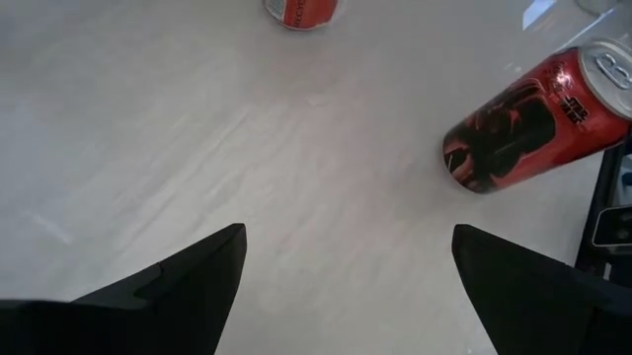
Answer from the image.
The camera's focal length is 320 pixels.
* **forward distance from the fingertips along the gripper's pointing direction to the red-and-black can at <533, 117>:** 0.098 m
* **the red-and-black can at <533, 117> up/down offset (gripper frame):** up: 0.026 m
* **left or right from the fingertips to the red-and-black can at <533, 117>:** right
